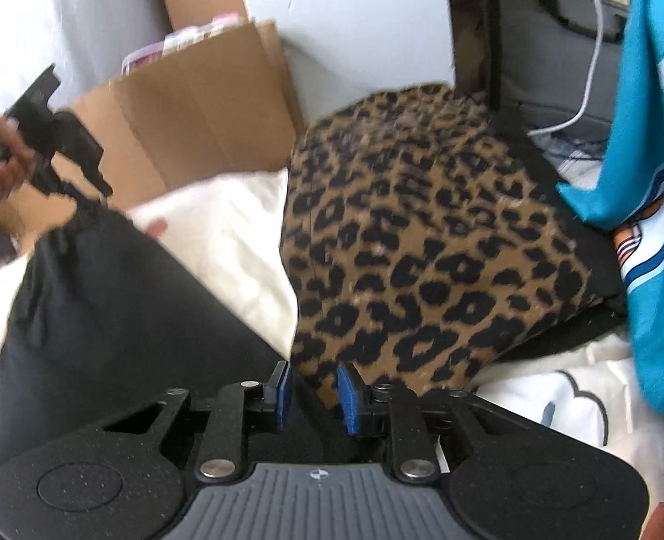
Q1. Is the camera closer to the surface at 394,241 than to the surface at 176,302? Reply YES or NO.
A1. YES

Q2. How far is the surface at 555,394 to the surface at 176,302 in m? Round it.
A2. 0.27 metres

Q3. Please verify whether the lens is less than 0.14 metres from the surface at 85,257. Reply YES or NO.
A3. NO

Q4. Estimate depth: the surface at 342,105. Answer in m. Round it.
A4. 0.37 metres

